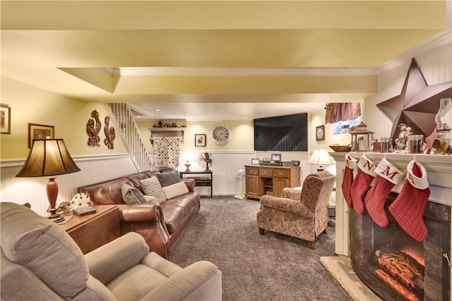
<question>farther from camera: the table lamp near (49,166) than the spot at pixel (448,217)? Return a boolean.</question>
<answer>true</answer>
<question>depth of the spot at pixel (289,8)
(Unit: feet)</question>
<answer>around 4.1 feet</answer>
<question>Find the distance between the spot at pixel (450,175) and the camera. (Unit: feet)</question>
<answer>around 4.4 feet</answer>
